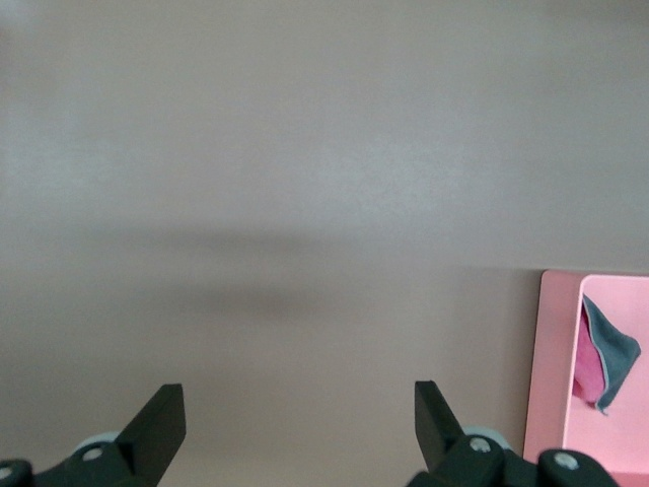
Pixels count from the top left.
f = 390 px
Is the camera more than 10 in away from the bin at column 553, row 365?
Yes.
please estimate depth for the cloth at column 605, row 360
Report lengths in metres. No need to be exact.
The depth is 0.52 m.
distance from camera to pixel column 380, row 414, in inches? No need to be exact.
Around 23 in.
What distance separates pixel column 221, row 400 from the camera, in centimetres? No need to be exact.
It's about 58 cm away.
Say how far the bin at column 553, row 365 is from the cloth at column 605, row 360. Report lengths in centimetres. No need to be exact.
Roughly 8 cm in a straight line.
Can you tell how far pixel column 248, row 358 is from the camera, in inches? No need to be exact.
Somewhere near 22 in.
